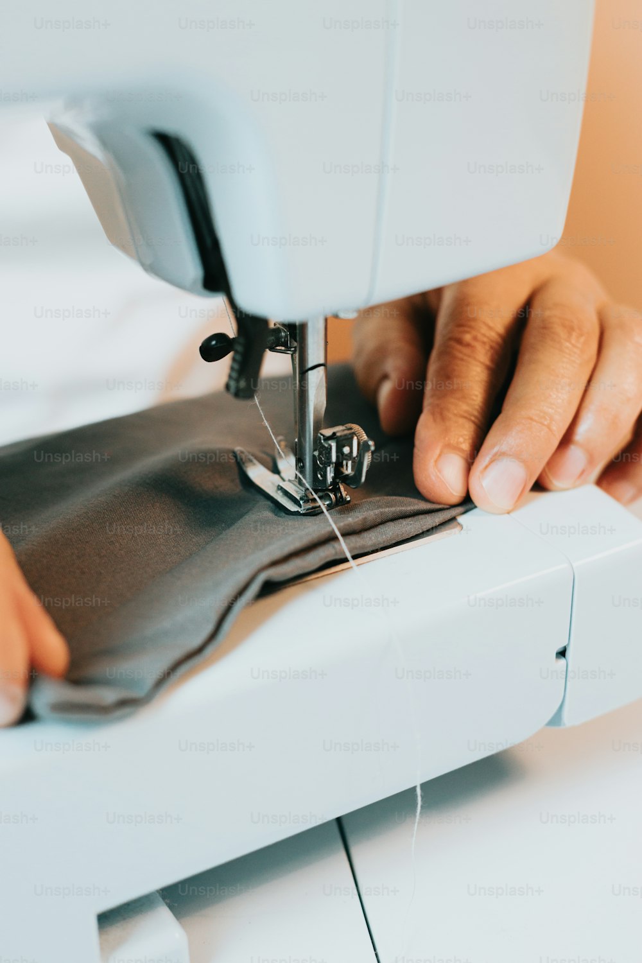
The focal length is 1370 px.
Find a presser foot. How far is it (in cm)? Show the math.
Location: (290, 483)
Edge pixels: (236, 454), (338, 506)
Size in pixels = √((338 − 236)² + (506 − 454)²) = 114 px
True size ≈ 3.2 cm
Distance = focal length × true size ÷ size in pixels = 1370 × 3.2 ÷ 114 = 38.5 cm
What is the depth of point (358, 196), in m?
0.323
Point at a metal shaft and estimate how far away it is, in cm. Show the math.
Location: (309, 391)
Edge pixels: (309, 487), (311, 318)
Size in pixels = √((311 − 309)² + (487 − 318)²) = 169 px
True size ≈ 4.5 cm
Distance = focal length × true size ÷ size in pixels = 1370 × 4.5 ÷ 169 = 36.5 cm
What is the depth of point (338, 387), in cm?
45.6
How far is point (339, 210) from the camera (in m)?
0.322
